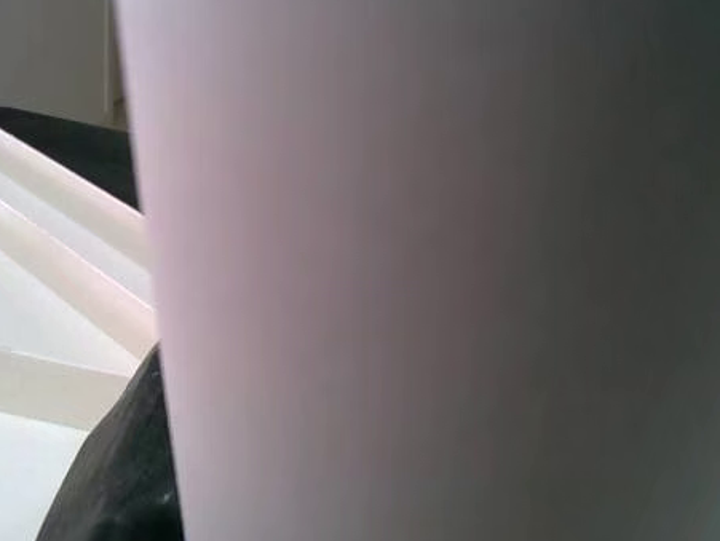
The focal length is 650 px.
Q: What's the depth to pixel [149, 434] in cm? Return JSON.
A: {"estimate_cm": 7.0}
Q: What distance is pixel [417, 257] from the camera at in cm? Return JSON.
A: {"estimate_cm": 5.2}
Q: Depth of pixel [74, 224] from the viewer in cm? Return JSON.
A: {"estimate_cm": 35.2}
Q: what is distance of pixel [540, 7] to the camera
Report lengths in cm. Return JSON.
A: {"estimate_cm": 4.4}
